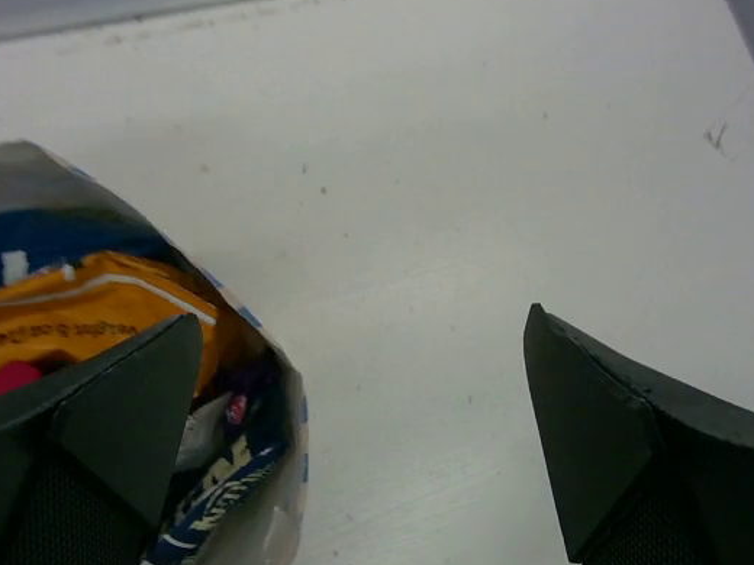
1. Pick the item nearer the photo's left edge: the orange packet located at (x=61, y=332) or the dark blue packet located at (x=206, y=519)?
The orange packet.
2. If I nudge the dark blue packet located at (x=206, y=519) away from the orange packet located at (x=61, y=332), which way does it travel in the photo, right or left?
Right.
